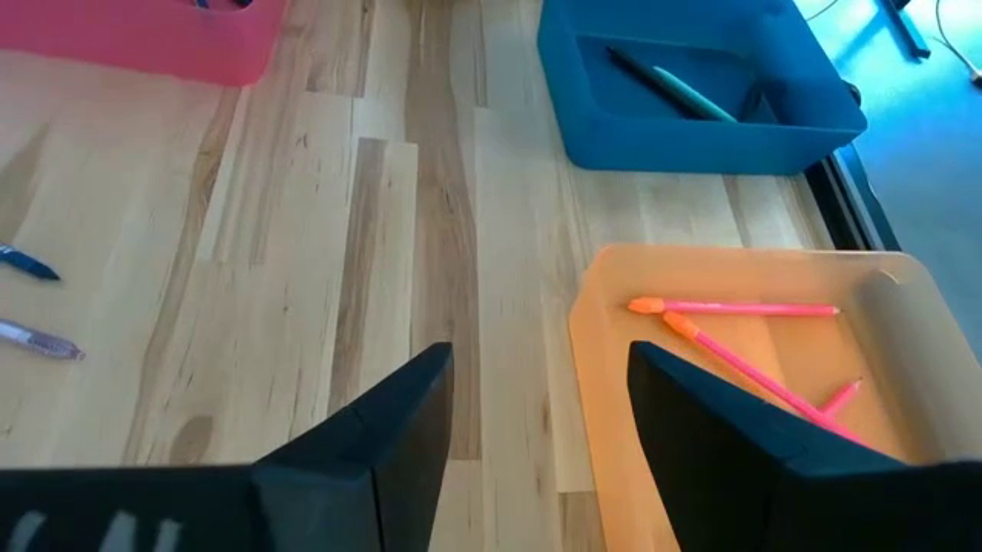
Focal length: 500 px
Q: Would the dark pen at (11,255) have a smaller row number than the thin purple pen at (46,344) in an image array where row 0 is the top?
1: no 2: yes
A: 2
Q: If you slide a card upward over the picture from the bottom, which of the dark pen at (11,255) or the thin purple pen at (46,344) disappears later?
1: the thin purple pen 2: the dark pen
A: 2
